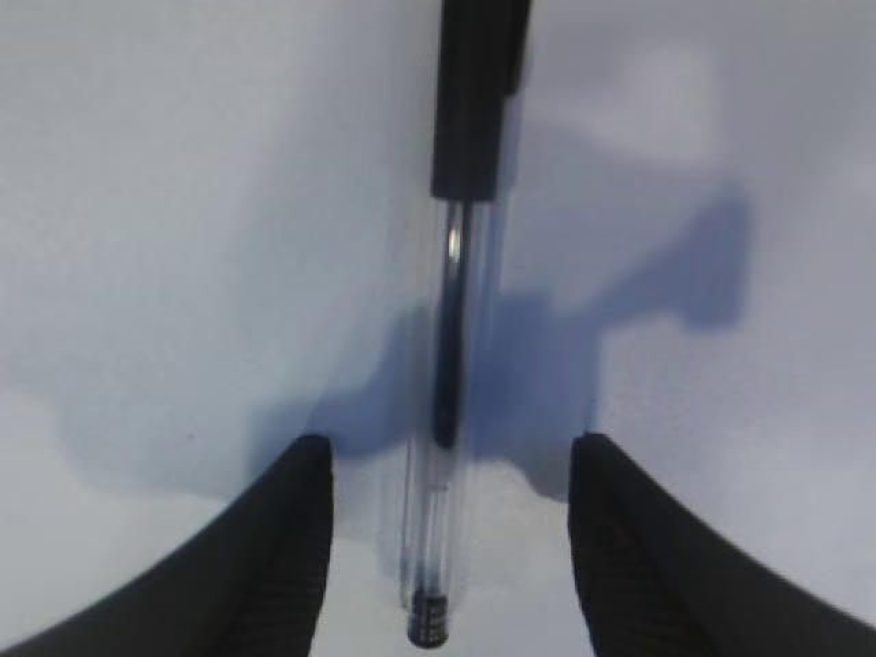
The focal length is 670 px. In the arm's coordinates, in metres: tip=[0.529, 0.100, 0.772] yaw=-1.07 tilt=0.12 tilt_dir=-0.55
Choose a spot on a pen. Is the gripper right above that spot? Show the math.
Pen: at (452, 344)
Where the gripper would land: (451, 484)
Error right in the picture ≈ -0.001 m
Error up in the picture ≈ 0.027 m
Picture right, in the arm's axes = (cos(yaw), sin(yaw)) = (cos(-1.07), sin(-1.07)) = (0.480, -0.877)
Picture up, in the arm's axes = (-sin(yaw), cos(yaw)) = (0.877, 0.480)
Move = error right · picture right + error up · picture up = -0.001 · (0.480, -0.877) + 0.027 · (0.877, 0.480) = (0.023, 0.014) m
Goal = tip + move = (0.529, 0.100) + (0.023, 0.014) = (0.552, 0.114) m
Length of the move = √(0.023² + 0.014²) = 0.027 m
Lined up (within 0.02 m)? 0.027 ≥ 0.02, so no
